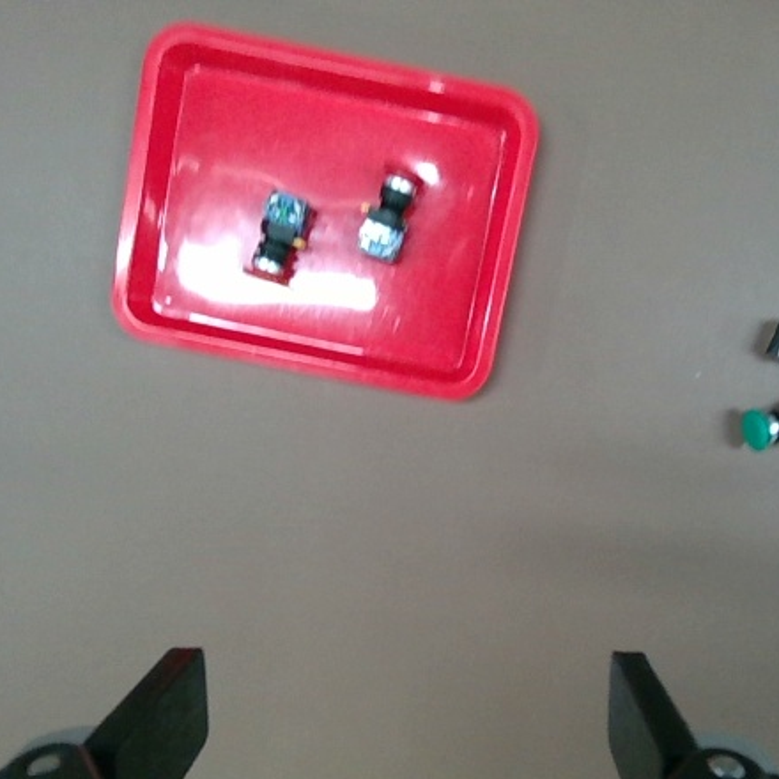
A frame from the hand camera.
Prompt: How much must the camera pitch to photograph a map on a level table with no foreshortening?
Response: roughly 6°

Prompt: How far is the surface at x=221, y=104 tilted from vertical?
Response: roughly 90°

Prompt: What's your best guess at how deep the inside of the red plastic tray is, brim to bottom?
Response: roughly 1.1 inches

